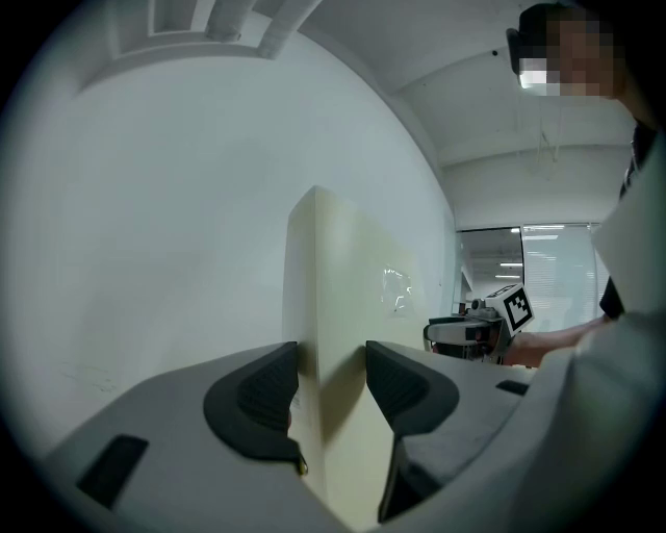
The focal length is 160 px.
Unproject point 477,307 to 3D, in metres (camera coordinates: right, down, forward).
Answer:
(0.281, 0.081, 0.238)

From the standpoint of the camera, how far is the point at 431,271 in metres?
1.18

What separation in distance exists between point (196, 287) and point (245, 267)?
0.391ft

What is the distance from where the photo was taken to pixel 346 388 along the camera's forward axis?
0.302 feet

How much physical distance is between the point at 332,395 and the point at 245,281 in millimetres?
333

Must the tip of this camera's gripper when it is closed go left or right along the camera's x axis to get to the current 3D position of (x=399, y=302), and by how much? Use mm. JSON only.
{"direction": "right", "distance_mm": 56}

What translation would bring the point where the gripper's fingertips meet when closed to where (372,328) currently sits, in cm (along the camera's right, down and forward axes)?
(2.2, -0.5, 0.5)

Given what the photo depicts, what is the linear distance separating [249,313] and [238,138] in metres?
0.45

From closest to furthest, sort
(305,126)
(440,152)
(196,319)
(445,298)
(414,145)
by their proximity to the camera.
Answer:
1. (196,319)
2. (305,126)
3. (414,145)
4. (445,298)
5. (440,152)

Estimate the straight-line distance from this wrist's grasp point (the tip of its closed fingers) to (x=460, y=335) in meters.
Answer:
0.19

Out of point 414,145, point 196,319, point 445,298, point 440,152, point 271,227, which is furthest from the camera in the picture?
point 440,152

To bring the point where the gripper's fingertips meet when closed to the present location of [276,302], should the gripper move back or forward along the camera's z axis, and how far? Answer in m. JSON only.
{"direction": "forward", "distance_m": 0.282}

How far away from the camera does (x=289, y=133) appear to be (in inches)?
15.54

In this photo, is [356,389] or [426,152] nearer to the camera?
[356,389]

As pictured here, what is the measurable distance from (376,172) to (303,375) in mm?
813

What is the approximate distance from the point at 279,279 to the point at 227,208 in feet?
0.70

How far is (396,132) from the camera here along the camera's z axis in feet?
2.85

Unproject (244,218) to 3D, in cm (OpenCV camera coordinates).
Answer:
(-21.1, -11.5, 33.6)

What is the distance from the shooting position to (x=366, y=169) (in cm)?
62.6

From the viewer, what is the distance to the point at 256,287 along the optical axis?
360mm

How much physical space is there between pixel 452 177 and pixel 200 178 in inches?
129.94

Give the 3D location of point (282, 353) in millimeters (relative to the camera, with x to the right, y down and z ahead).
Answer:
(-29, 51, 83)

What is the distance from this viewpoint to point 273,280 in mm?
387

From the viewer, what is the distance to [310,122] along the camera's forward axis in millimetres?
438

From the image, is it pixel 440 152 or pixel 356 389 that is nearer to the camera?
pixel 356 389

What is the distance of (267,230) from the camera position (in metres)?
0.38

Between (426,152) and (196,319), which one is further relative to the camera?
(426,152)
